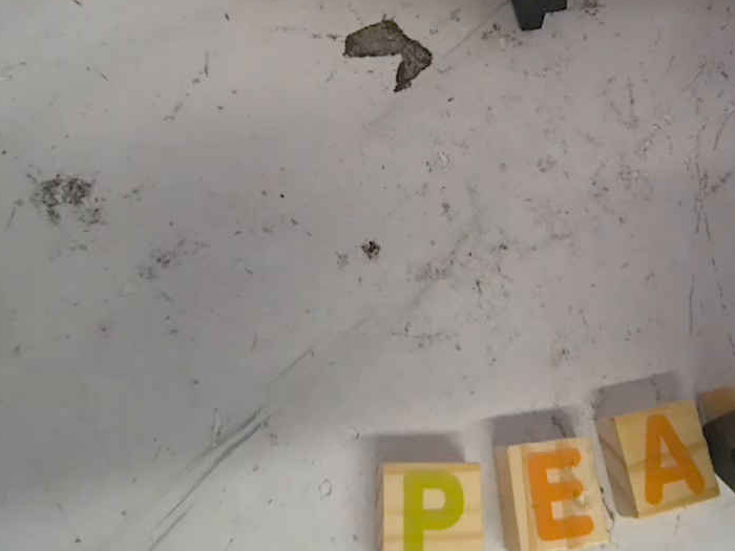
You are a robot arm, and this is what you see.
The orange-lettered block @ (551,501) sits 22 cm from the camera.
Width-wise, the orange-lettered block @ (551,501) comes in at 3 cm.
